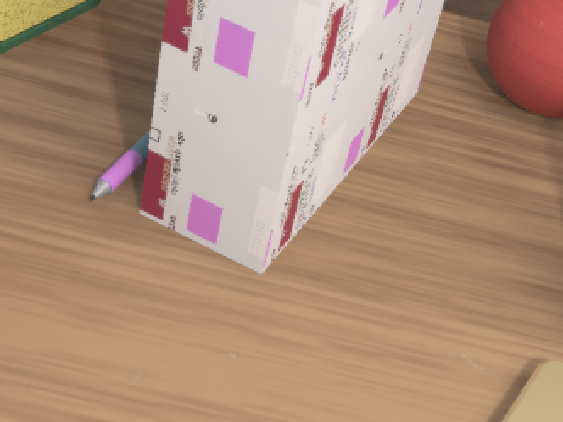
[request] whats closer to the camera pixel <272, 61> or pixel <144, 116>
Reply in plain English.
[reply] Comparing pixel <272, 61> and pixel <144, 116>, the smaller distance from the camera belongs to pixel <272, 61>.
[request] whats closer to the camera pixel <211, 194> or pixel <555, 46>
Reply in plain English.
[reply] Comparing pixel <211, 194> and pixel <555, 46>, the smaller distance from the camera belongs to pixel <211, 194>.
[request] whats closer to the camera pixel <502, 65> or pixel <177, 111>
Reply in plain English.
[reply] Comparing pixel <502, 65> and pixel <177, 111>, the smaller distance from the camera belongs to pixel <177, 111>.
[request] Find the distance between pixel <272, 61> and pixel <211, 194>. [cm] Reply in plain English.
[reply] Straight-line distance, pixel <272, 61> to pixel <211, 194>: 7 centimeters.
